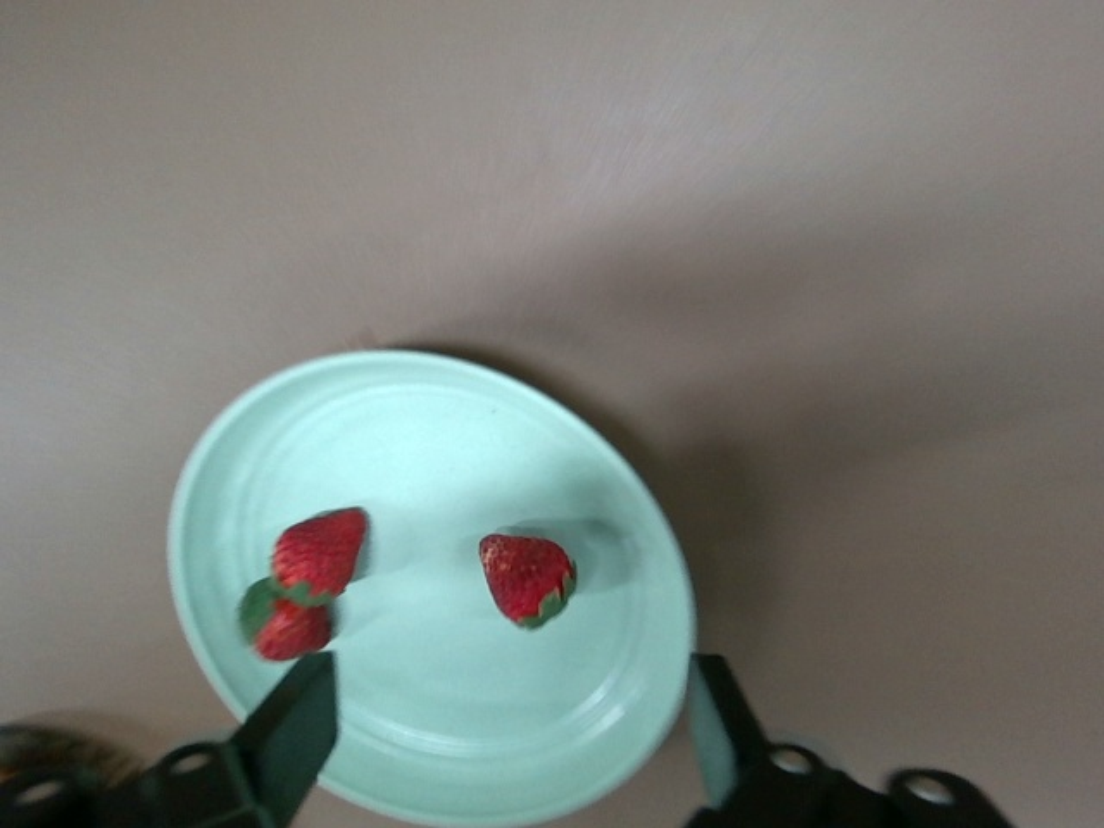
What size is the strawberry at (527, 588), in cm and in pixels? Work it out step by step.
Actual size ≈ 3.0 cm
Opposite edges: (527, 537), (527, 627)
Size in the image = 627 − 537 = 90 px
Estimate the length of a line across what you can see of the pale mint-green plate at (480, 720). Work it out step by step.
Actual size ≈ 19.9 cm
Opposite edges: (220, 414), (644, 759)
Size in the image = √((644 − 220)² + (759 − 414)²) = 547 px
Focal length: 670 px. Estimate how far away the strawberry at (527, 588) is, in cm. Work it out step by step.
Distance = focal length × actual size ÷ size in the image = 670 × 3.0 ÷ 90 = 22.3 cm
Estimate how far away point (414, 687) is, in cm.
27.7
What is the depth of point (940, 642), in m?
0.240
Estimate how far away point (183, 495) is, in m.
0.246
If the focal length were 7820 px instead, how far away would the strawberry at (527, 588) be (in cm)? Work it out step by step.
Distance = focal length × actual size ÷ size in the image = 7820 × 3.0 ÷ 90 = 260.7 cm
